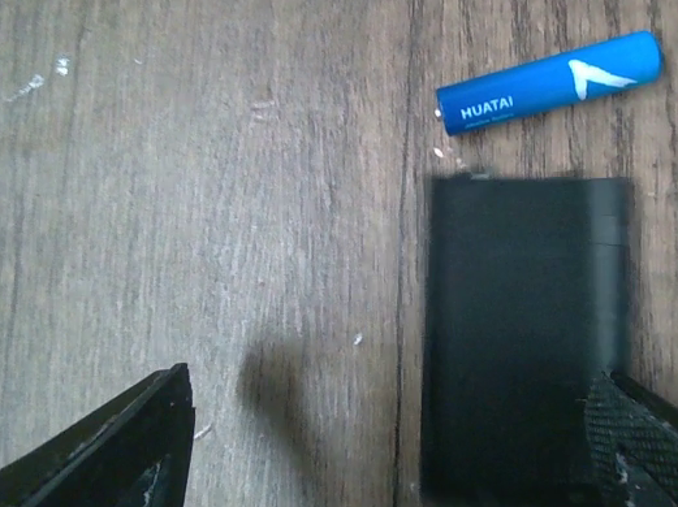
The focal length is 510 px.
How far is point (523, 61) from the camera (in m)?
0.11
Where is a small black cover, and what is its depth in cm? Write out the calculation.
Position in the image: (528, 254)
Edge pixels: (424, 339), (626, 347)
Apparent span = √((626 - 424)² + (347 - 339)²) = 202 px
Actual span ≈ 4.0 cm
Depth = focal length · actual span / apparent span = 510 · 4.0 / 202 = 10.1 cm
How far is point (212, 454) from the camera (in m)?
0.11
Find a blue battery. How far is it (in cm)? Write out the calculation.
Position in the image: (621, 63)
Edge pixels: (441, 114), (661, 52)
Apparent span = √((661 - 441)² + (114 - 52)²) = 229 px
Actual span ≈ 4.3 cm
Depth = focal length · actual span / apparent span = 510 · 4.3 / 229 = 9.6 cm
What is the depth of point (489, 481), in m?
0.10
